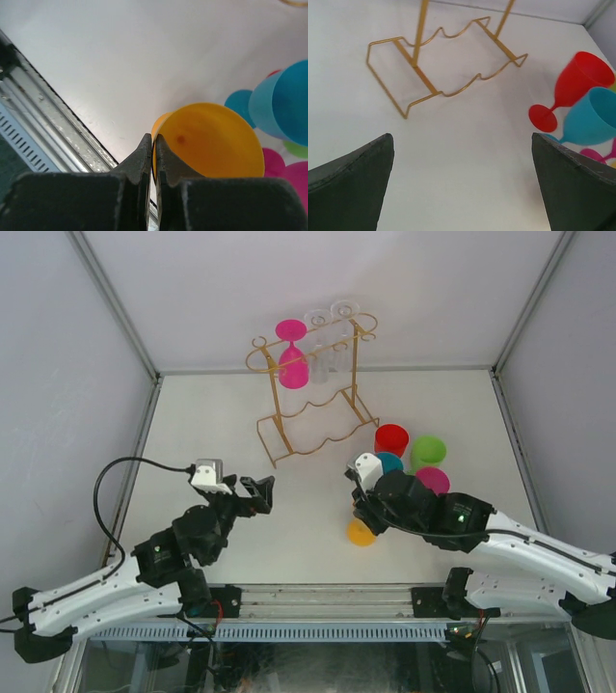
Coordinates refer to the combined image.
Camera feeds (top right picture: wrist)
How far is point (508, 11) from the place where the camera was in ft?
1.649

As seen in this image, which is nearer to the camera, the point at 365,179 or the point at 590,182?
the point at 590,182

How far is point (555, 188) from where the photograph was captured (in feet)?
0.369

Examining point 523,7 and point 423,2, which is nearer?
point 423,2

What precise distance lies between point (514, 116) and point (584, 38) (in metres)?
0.522

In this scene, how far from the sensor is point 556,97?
18.04 inches

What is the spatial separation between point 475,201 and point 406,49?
13.73 inches

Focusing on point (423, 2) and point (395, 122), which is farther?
point (395, 122)

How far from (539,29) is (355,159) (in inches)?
30.42

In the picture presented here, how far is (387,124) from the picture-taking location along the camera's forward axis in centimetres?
40.5

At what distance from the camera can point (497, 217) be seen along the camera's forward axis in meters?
0.376

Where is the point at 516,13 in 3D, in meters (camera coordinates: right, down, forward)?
(0.186, -0.346, 0.780)

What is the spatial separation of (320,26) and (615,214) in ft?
1.879

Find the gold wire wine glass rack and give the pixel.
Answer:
[422,21]

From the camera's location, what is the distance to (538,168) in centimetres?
13.7

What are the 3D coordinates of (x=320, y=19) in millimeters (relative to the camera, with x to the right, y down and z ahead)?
(-298, -202, 486)

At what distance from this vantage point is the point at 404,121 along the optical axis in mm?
418

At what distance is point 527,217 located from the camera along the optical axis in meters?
0.391
